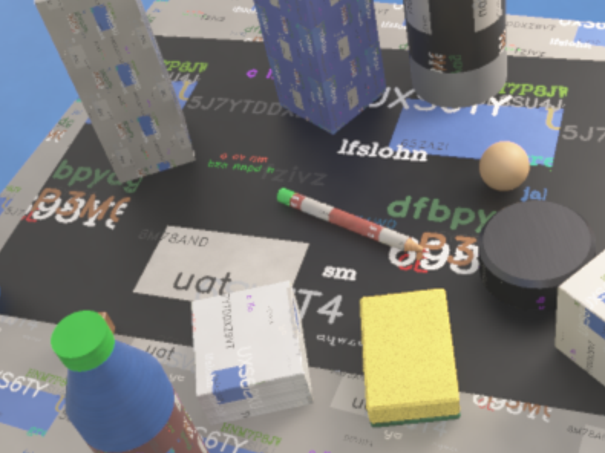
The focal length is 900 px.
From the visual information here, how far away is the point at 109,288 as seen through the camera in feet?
2.44

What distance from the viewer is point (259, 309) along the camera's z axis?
25.53 inches

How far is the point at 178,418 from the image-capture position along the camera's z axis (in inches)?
20.87

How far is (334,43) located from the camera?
0.77m

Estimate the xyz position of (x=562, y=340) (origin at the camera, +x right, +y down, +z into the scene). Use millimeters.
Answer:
(180, 79, 614)

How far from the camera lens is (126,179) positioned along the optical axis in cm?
82.7

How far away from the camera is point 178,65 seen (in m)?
0.94

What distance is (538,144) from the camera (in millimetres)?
766

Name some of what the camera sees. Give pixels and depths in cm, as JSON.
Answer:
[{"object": "box", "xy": [250, 354], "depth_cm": 62.4}, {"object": "can", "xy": [533, 253], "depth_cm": 64.4}]

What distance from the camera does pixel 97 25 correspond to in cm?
71.4
